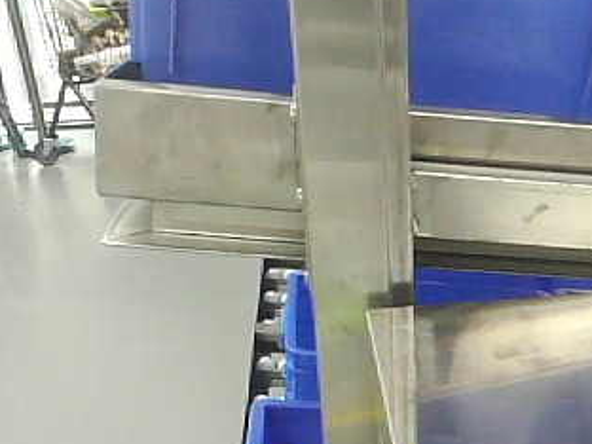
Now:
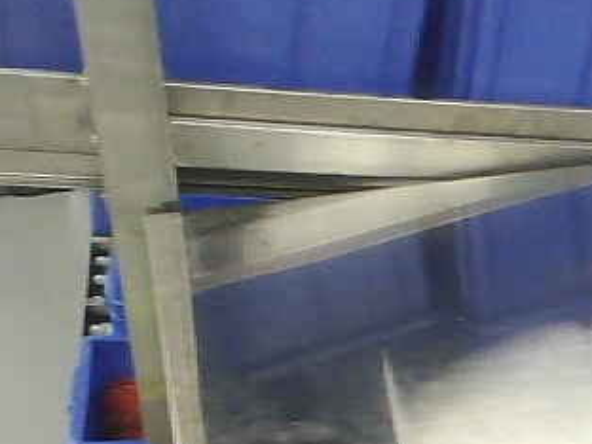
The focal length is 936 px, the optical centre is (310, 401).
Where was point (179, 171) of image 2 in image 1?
[418, 243]
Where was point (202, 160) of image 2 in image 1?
[454, 229]
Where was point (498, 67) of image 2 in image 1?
out of view
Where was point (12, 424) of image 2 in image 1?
out of view
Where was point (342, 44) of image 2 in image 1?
out of view
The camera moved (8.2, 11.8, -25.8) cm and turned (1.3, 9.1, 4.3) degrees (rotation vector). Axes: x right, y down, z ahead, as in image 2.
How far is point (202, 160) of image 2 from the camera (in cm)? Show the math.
Match in image 1: (454, 229)
Lens distortion: small
With the camera's turn undone = (454, 229) rotated by (-1.3, -9.1, -4.3) degrees = (292, 248)
Shift in x = 292 - 202 = 90 px
Pixels from centre = 292 - 310 = -18 px
Depth = (focal length * move right - pixels from centre * move ahead) / shift = (936 * 8.2 - (-18) * (-25.8)) / 90 = (7675.2 - 464.4) / 90 = 7210.8 / 90 = 80.1 cm
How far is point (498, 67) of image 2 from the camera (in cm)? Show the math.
Match in image 1: out of view, so can't triangulate
Depth by eye ≈ 89.8 cm
